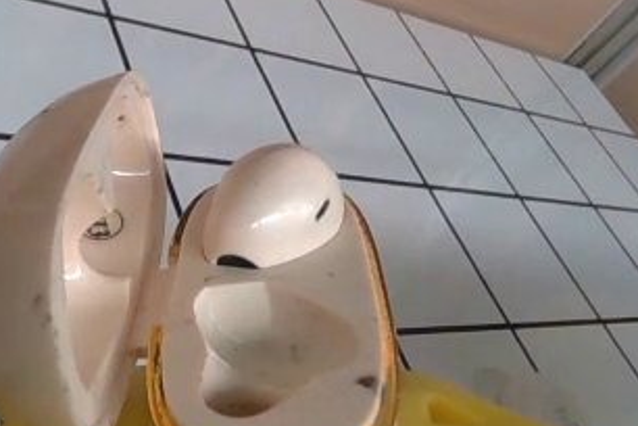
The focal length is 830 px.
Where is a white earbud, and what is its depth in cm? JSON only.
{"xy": [280, 199], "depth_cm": 8.9}
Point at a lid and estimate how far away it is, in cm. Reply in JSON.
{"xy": [53, 251], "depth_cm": 6.4}
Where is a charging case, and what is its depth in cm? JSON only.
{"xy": [270, 366], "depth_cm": 7.8}
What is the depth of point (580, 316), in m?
0.51
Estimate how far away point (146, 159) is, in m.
0.10
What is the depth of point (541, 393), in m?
0.43
